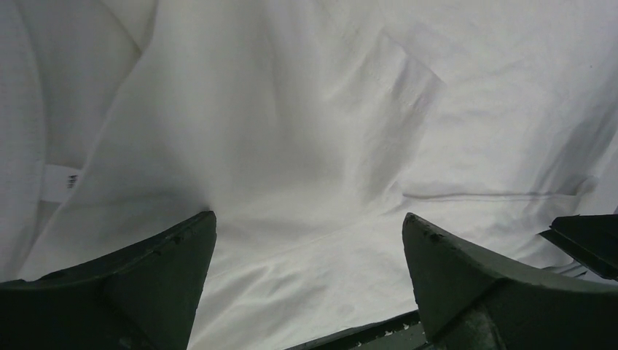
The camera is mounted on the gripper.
The spot at pixel [534, 109]: how much farther than the spot at pixel [66, 264], in millimeters? Number only.
147
Could you estimate how far the spot at pixel [178, 299] is from the camera, in millimeters? Number only.
108
distance camera the spot at pixel [111, 136]
Give it in millimeters. Number only.
121
Which is closest to the camera between the spot at pixel [439, 167] and the spot at pixel [212, 165]?
spot at pixel [212, 165]
Quick one: depth of the spot at pixel [459, 65], in millimeters? Number only.
205
Estimate the true distance between the spot at pixel [212, 165] and the spot at pixel [459, 65]. Give it in millimeters. Number only.
170
Based on this photo, what's the distance between the spot at pixel [534, 109] and the spot at pixel [66, 264], in millimeters? Number only.
352
